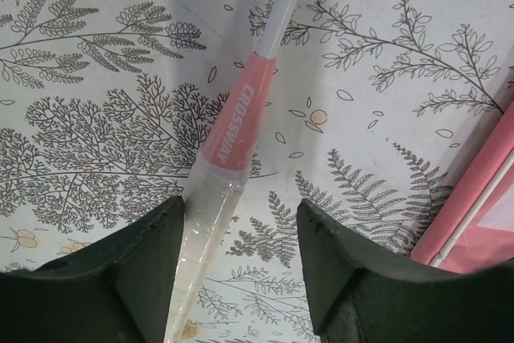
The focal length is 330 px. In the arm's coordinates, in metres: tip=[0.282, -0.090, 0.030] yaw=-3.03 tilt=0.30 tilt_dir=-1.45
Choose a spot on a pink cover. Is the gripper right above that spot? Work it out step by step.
Pink cover: at (482, 247)
Spot straight below the gripper: (239, 204)
Gap right in the picture ≈ 0.120 m
Gap up in the picture ≈ -0.025 m
Picture right, in the arm's axes = (cos(yaw), sin(yaw)) = (cos(-3.03), sin(-3.03)) = (-0.994, -0.111)
Picture up, in the arm's axes = (-sin(yaw), cos(yaw)) = (0.111, -0.994)
Move = gap right × picture right + gap up × picture up = 0.120 × (-0.994, -0.111) + (-0.025) × (0.111, -0.994) = (-0.122, 0.012) m
New position = tip + move = (0.282, -0.090) + (-0.122, 0.012) = (0.160, -0.078) m
Length of the move = √((-0.122)² + 0.012²) = 0.123 m
Lined up (within 0.02 m)? 0.123 ≥ 0.02, so no
